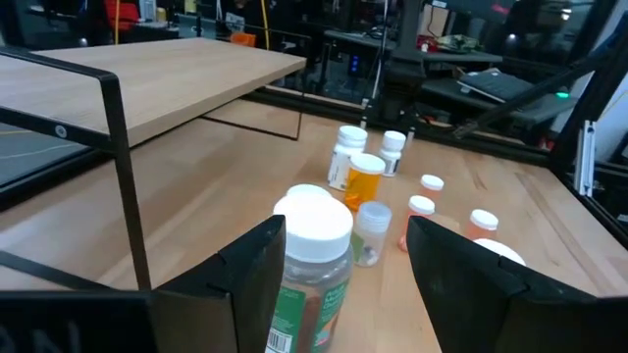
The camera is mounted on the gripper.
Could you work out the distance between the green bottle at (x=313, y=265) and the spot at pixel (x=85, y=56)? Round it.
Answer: Approx. 31 cm.
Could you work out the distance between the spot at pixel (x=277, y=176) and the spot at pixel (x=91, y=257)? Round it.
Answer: Approx. 24 cm.
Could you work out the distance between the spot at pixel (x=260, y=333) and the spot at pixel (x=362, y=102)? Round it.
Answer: Approx. 72 cm.
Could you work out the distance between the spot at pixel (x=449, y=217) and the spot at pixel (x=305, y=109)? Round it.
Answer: Approx. 41 cm.
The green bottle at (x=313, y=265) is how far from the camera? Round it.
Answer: Approx. 18 cm.
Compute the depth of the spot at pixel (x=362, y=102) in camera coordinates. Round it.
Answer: Approx. 76 cm.
